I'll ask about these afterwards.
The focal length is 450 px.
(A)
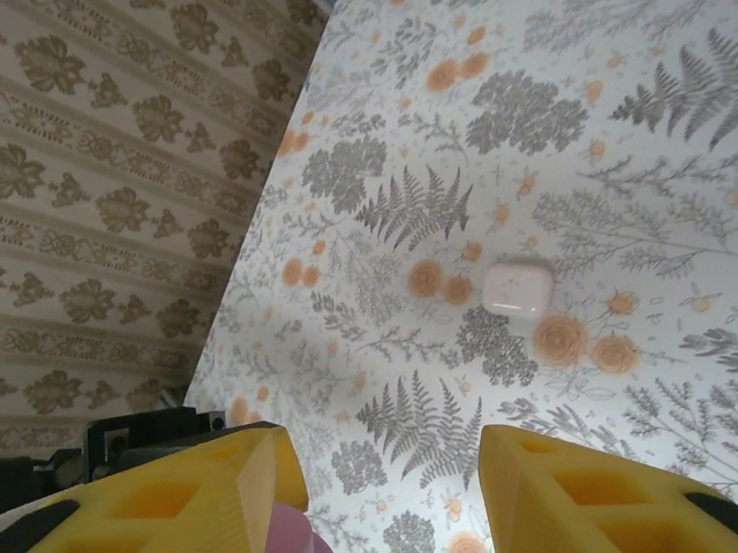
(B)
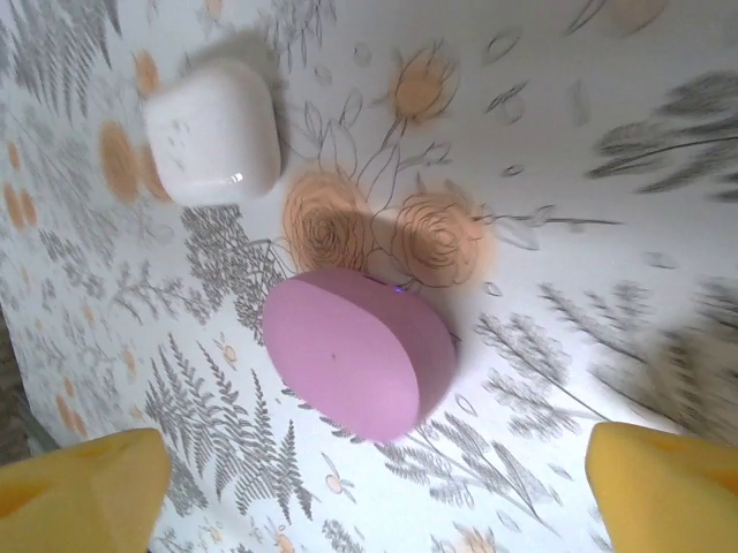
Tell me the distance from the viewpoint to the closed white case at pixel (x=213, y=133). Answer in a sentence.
It's 14 cm away.
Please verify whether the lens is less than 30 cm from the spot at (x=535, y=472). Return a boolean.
True
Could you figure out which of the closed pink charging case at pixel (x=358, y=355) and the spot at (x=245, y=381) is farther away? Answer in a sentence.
It's the spot at (x=245, y=381).
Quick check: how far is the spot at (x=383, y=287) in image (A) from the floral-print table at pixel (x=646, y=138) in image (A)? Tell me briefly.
28 cm or so.
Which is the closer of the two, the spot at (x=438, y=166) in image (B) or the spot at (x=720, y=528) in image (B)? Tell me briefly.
The spot at (x=720, y=528) in image (B).
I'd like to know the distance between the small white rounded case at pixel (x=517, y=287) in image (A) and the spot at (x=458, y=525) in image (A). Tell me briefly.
Around 21 cm.
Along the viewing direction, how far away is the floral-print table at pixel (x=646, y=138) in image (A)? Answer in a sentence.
It's 35 cm away.
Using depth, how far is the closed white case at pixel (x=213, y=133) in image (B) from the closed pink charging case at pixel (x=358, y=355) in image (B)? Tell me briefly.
About 8 cm apart.
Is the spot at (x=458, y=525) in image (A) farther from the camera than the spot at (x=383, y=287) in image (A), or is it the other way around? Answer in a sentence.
The spot at (x=383, y=287) in image (A) is the farther one.
